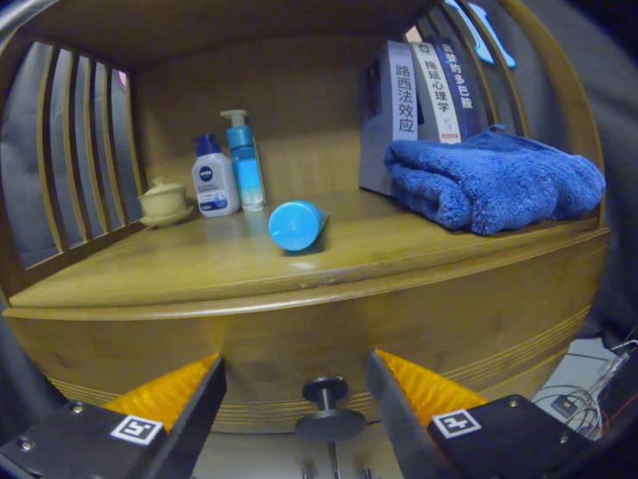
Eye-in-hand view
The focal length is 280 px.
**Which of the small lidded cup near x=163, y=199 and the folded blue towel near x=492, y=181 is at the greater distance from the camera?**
The small lidded cup, it's more distant.

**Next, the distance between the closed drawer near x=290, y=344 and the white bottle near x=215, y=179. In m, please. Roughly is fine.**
It's about 0.32 meters.

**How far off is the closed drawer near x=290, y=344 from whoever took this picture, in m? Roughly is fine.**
0.13 meters.

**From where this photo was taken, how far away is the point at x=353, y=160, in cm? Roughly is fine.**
About 47 centimeters from the camera.

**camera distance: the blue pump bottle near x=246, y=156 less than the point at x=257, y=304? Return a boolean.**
False

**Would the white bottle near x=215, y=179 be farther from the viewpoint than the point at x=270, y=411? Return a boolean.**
True

